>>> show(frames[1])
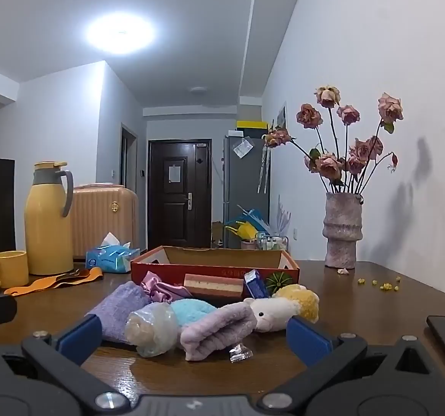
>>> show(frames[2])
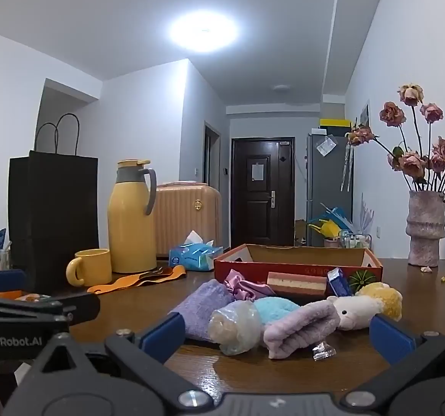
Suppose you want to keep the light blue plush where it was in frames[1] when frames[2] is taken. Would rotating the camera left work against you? Yes
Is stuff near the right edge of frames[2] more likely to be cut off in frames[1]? No
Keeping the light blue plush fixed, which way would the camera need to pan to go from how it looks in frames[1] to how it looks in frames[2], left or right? Left
